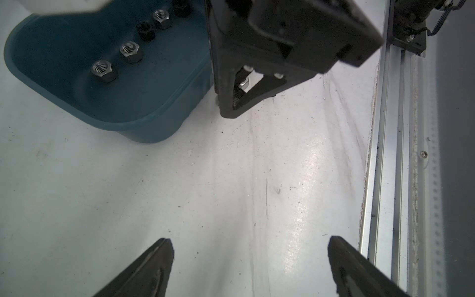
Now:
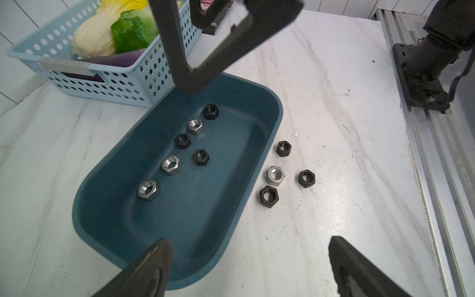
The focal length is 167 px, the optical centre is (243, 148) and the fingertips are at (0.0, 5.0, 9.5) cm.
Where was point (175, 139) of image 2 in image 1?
[137, 26]
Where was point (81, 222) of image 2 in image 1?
[15, 63]
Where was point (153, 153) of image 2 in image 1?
[110, 34]
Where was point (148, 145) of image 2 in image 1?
[102, 18]
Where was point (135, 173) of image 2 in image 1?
[88, 48]
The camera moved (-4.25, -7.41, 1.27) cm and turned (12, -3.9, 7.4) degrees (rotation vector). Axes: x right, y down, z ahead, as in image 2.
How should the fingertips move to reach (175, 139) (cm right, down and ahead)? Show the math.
Match in image 1: (137, 26)
Lens distortion: small, but non-square pixels can throw off triangulation
Depth by eye ~ 25.3 cm
Right of the camera = (x - centre x) * depth / focal length = (175 - 243) * 25.3 / 167 = -10.3 cm
Down from the camera = (y - centre y) * depth / focal length = (139 - 148) * 25.3 / 167 = -1.4 cm
From the fingertips = (right, down, depth) - fingertips = (-10.3, -1.4, 25.3) - (0.0, 5.0, 9.5) = (-10.3, -6.4, 15.8) cm
Would closing now pinch that exact spot? no
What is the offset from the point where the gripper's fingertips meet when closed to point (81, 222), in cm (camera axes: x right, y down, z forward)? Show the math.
Match in image 1: (15, 63)
Lens distortion: small, but non-square pixels can throw off triangulation
Depth by eye ~ 15.2 cm
Right of the camera ~ -14.9 cm
Down from the camera ~ 6.3 cm
From the fingertips = (right, down, depth) - fingertips = (-14.9, 6.3, 15.2) - (0.0, 5.0, 9.5) = (-14.9, 1.3, 5.7) cm
Would closing now pinch that exact spot? no
